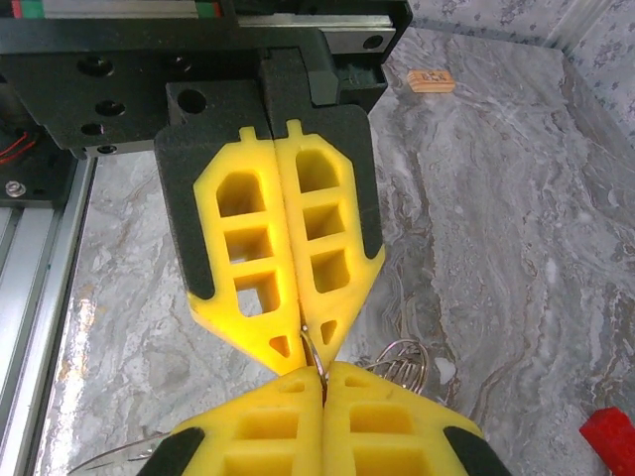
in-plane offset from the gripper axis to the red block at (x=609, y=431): right by 9.0 inches, then down by 7.7 inches
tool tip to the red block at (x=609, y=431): 13.0 inches
